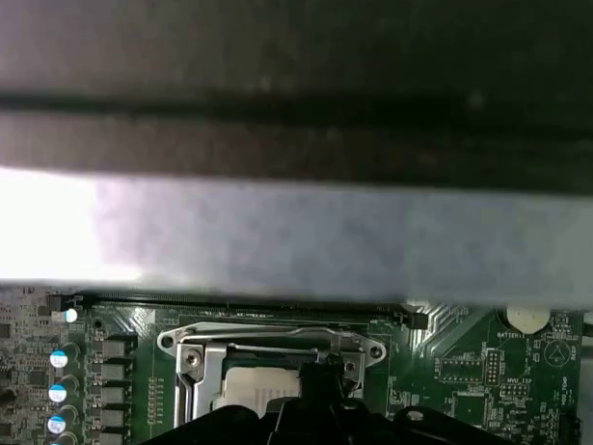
Estimate the camera's range to the spot at pixel column 292, row 405.

108 millimeters.

Estimate the camera's range to the spot at pixel column 426, row 434.

97 millimeters.

Estimate the camera's range to the spot at pixel column 333, row 396.

116 millimeters.

Estimate the camera's range to the spot at pixel column 55, row 435.

171 millimeters.

Estimate the camera's range to the spot at pixel column 52, row 404.

171 millimeters.

Estimate the camera's range to the spot at pixel column 215, row 387.

166 millimeters.

